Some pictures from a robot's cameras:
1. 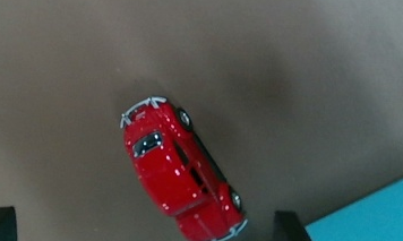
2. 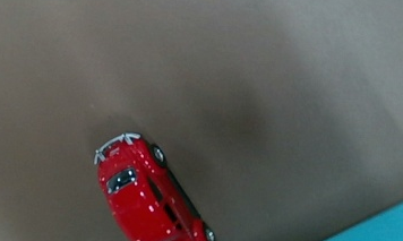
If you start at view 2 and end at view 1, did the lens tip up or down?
Down.
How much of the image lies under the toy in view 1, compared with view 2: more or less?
More.
